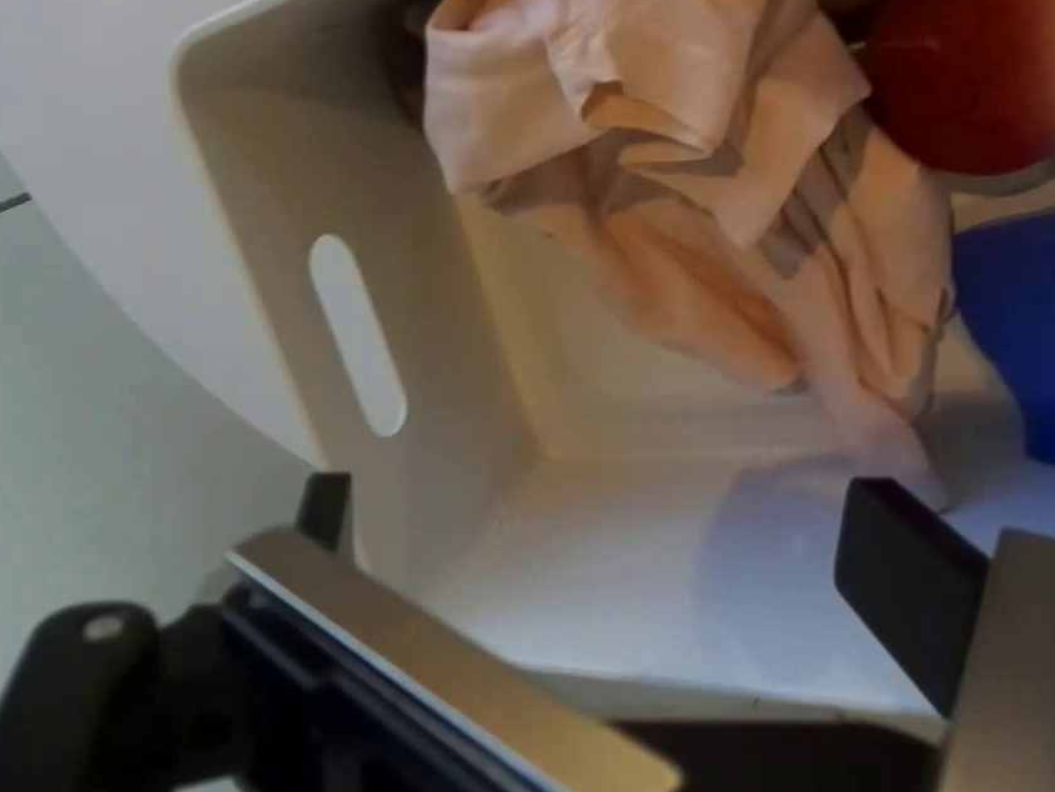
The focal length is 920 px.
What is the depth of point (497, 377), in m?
0.507
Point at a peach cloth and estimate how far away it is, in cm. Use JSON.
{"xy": [647, 120], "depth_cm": 27.7}
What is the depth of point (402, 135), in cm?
45.8
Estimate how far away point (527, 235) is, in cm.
47.9
